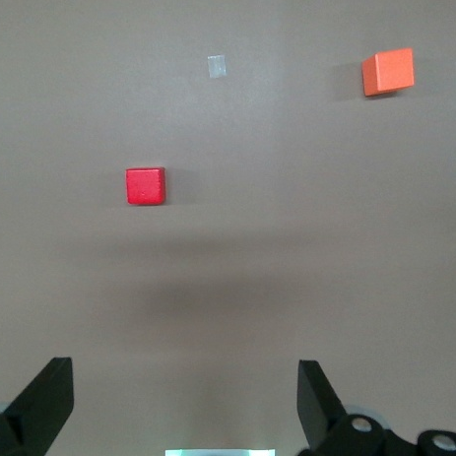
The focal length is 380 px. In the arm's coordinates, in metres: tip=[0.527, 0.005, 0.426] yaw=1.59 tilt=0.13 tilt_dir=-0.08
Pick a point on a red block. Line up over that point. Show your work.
Red block: at (145, 180)
Going straight down, the gripper lands at: (207, 204)
Offset right in the picture ≈ -0.085 m
Offset up in the picture ≈ 0.043 m
Picture right, in the arm's axes = (cos(yaw), sin(yaw)) = (cos(1.59), sin(1.59)) = (-0.019, 1.000)
Picture up, in the arm's axes = (-sin(yaw), cos(yaw)) = (-1.000, -0.019)
Move = offset right × picture right + offset up × picture up = -0.085 × (-0.019, 1.000) + 0.043 × (-1.000, -0.019) = (-0.041, -0.086) m
New position = tip + move = (0.527, 0.005) + (-0.041, -0.086) = (0.486, -0.081) m
Distance to move = √((-0.041)² + (-0.086)²) = 0.095 m
Lined up already (within 0.02 m)? 0.095 ≥ 0.02, so no
